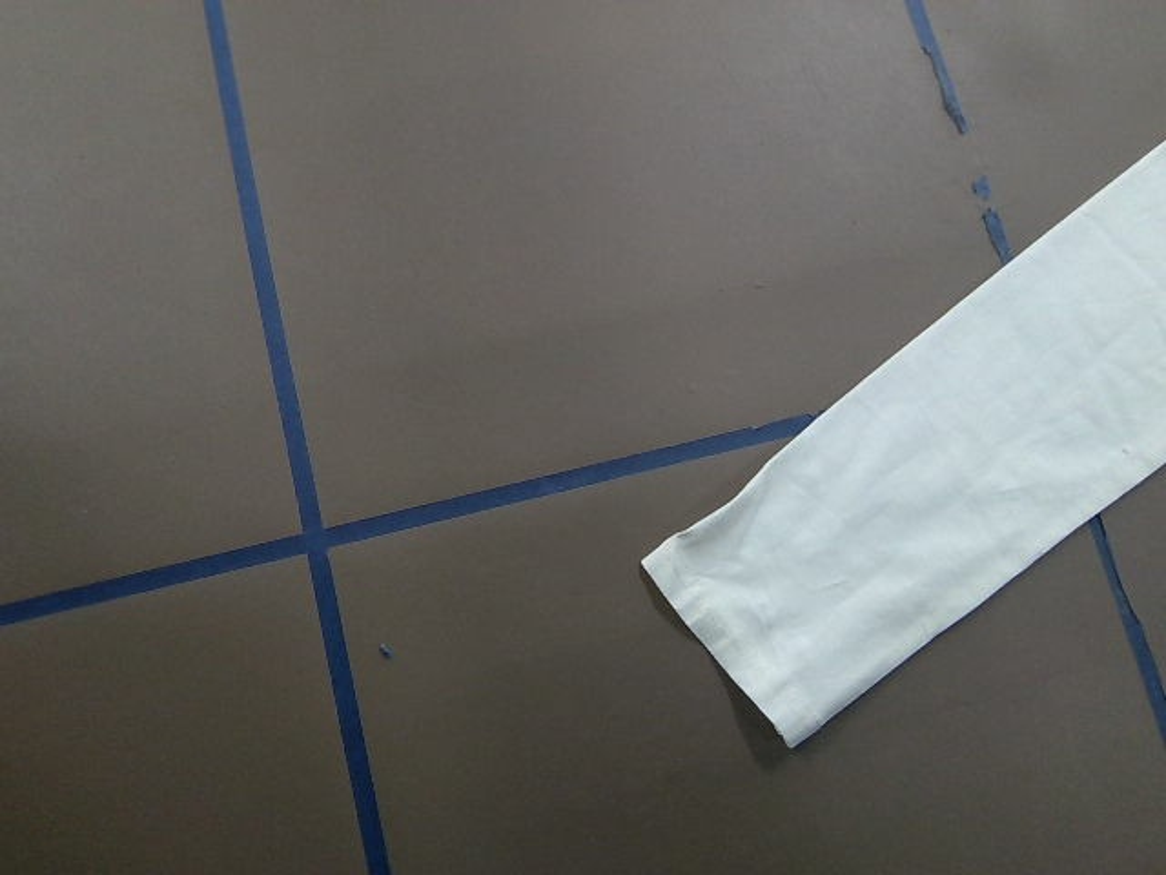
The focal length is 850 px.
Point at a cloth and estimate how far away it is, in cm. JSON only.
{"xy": [1017, 414], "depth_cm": 45.9}
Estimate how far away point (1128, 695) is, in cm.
43.4
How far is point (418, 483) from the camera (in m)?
0.43
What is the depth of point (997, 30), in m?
0.51
